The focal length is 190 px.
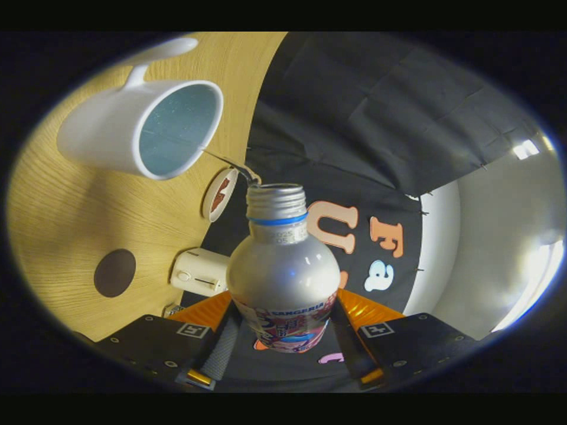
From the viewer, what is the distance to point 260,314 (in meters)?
0.091

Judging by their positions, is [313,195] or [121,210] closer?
[121,210]

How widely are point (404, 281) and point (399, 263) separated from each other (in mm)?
135

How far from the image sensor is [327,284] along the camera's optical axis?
94 mm

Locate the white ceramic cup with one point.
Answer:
(146,126)

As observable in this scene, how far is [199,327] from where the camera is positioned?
7.0 cm

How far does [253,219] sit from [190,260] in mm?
423

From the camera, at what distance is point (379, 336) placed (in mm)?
61

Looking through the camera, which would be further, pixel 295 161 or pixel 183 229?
pixel 295 161

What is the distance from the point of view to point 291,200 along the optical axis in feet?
0.286

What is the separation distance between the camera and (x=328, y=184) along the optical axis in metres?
0.865

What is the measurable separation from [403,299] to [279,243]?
1.147m

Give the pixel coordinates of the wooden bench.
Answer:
(75, 224)

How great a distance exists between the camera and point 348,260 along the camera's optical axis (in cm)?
82.3

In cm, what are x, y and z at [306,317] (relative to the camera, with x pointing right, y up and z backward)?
(1.3, -6.7, -9.2)

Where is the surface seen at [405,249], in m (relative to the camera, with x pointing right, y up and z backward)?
(0.678, -0.227, -0.902)

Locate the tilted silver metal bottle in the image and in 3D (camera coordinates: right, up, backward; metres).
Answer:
[282, 265], at (0.000, -0.029, -0.089)

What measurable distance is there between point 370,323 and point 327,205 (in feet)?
2.628

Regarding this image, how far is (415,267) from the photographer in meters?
0.893

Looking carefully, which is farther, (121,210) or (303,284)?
(121,210)
